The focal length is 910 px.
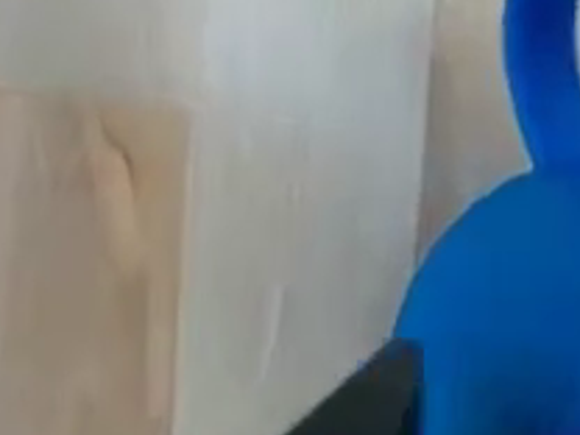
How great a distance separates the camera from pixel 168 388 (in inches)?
6.58

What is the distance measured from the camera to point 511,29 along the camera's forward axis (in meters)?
0.143

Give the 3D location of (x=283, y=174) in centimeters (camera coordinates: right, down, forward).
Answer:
(-0.1, -0.8, 16.8)

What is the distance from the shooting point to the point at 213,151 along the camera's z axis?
16.5 centimetres

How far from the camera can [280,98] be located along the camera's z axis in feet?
0.547

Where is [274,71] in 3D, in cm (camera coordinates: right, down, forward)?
(-0.2, -2.7, 16.6)

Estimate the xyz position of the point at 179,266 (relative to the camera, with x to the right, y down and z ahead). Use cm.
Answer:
(-1.9, 0.9, 16.6)

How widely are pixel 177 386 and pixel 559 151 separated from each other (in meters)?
0.080

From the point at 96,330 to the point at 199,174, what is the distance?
0.108 ft

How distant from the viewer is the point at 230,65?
0.165m

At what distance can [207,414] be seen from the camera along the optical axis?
0.168 metres

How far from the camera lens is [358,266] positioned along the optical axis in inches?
6.72

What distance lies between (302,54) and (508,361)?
8.0cm

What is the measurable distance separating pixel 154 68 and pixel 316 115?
0.098ft

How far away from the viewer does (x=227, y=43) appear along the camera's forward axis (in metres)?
0.164

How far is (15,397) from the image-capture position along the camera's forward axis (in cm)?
16.3
